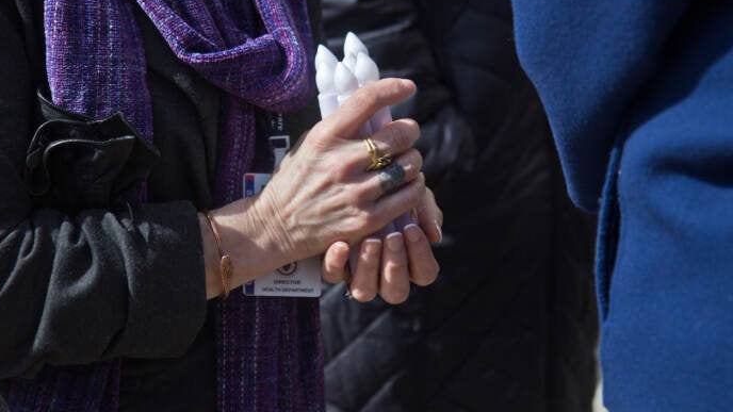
<question>size check: the id badge or the gold bracelet, which wins?</question>
<answer>The id badge.</answer>
<question>teleop here, will the id badge fit between the pads at 10 centimeters open?</question>
<answer>Yes.</answer>
<question>how far is the gold bracelet near (222, 257) from the id badge near (288, 273) in real life
In centimetres, please.</question>
<answer>6.6 centimeters.</answer>
